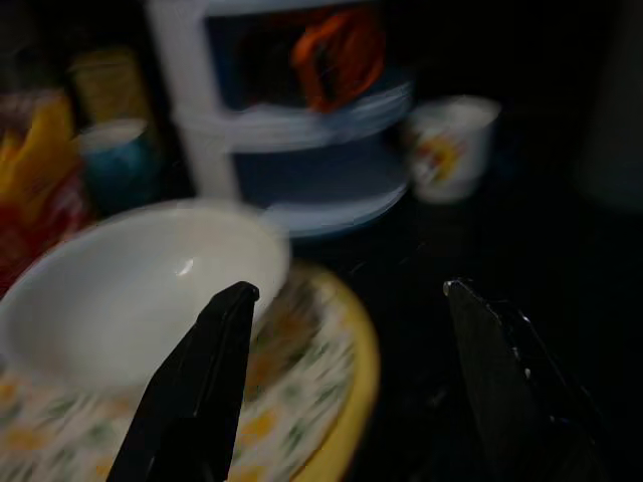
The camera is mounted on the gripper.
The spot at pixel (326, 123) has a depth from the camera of 34.1 cm.
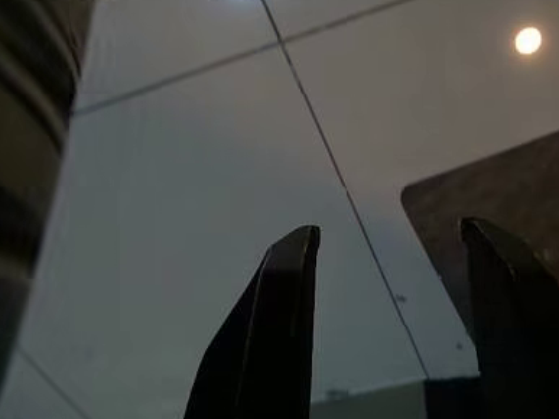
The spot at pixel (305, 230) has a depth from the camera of 10.5 cm.
